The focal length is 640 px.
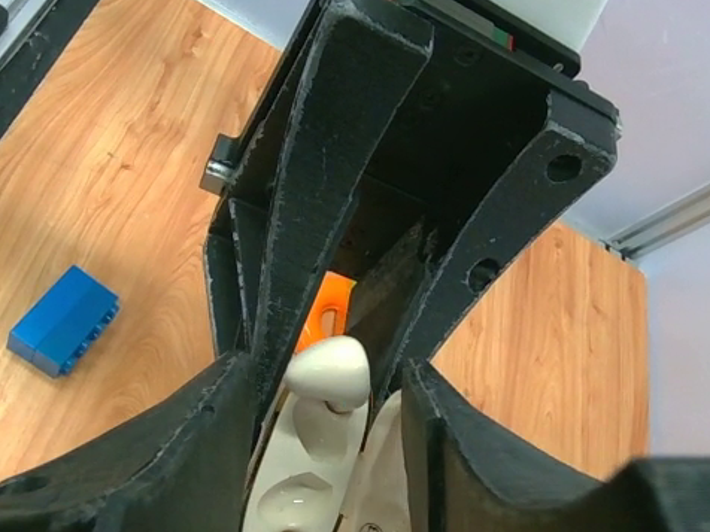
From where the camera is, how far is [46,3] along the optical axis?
0.56 meters

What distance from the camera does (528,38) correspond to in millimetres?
147

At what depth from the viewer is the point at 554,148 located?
0.14 meters

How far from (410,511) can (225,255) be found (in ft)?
0.31

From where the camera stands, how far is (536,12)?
146 mm

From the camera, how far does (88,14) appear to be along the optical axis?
0.58 metres

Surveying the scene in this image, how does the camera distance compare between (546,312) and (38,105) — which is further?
(546,312)

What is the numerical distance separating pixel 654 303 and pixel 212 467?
0.81m

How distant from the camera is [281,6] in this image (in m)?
0.71

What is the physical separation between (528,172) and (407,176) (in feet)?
0.12

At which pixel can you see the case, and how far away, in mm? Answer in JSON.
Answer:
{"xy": [300, 483], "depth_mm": 143}

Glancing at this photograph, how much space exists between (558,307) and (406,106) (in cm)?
61.8

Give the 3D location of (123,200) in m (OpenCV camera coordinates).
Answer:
(-0.186, -0.052, 0.516)

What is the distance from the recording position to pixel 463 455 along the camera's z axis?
0.09 meters

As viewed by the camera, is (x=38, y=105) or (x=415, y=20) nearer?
(x=415, y=20)

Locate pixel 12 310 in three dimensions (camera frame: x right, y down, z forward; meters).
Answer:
(-0.237, 0.031, 0.439)

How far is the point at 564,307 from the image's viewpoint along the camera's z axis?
73.0cm

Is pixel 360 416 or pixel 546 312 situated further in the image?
pixel 546 312
